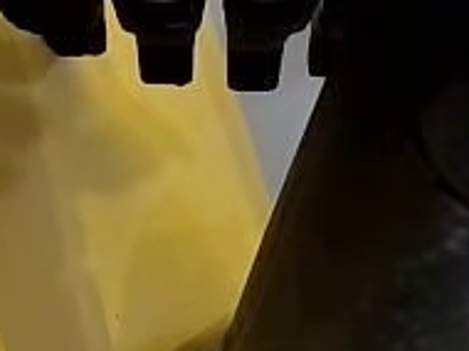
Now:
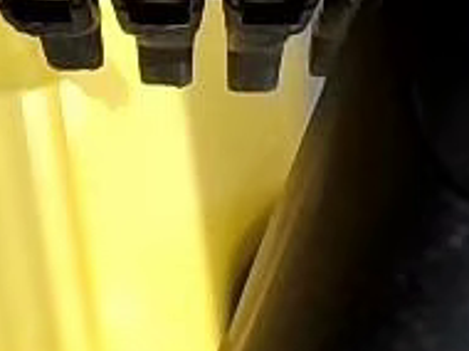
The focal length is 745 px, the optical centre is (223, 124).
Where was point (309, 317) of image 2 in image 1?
on the gripper
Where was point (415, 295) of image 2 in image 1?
on the gripper
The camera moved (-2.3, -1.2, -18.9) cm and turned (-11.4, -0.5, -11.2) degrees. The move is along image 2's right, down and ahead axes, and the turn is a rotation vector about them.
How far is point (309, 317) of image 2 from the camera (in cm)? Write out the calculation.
In image 1: it moves with the camera, so can't triangulate
Depth ≈ 7.6 cm
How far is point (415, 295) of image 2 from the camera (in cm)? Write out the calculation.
In image 1: it moves with the camera, so can't triangulate
Depth ≈ 7.0 cm
